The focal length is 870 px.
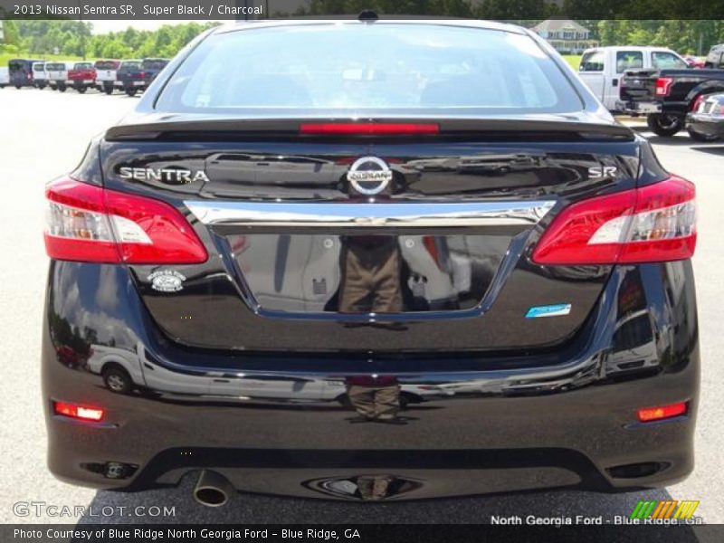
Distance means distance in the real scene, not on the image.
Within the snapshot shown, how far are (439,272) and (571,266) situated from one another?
1.17ft

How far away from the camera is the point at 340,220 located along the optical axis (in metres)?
2.25

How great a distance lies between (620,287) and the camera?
7.75 feet

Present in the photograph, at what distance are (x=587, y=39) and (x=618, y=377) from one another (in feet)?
270

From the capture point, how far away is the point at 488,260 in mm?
2299

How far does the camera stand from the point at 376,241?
2277 millimetres

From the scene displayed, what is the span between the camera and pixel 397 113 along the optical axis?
2420 mm

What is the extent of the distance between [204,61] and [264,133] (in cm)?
103

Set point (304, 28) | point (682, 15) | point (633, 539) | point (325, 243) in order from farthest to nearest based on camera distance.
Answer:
point (682, 15) > point (304, 28) > point (633, 539) > point (325, 243)

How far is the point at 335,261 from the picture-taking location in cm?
229

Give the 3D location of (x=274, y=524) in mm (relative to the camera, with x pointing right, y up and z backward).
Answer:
(-301, -873, -3006)

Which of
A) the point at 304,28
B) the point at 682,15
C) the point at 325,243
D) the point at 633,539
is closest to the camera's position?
the point at 325,243

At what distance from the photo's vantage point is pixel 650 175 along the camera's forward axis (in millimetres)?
2406

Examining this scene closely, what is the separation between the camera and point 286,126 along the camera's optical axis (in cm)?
233

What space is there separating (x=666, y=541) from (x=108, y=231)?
2.07 meters

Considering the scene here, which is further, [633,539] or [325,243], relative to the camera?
[633,539]

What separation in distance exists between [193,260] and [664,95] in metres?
18.2

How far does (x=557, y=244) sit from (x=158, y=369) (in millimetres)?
1111

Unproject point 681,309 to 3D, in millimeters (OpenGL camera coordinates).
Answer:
(899, -108, -2447)

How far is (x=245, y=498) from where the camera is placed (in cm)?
320

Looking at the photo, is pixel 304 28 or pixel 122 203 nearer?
pixel 122 203

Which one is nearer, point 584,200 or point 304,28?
point 584,200

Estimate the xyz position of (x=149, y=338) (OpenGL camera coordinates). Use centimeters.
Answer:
(-57, -18, -234)
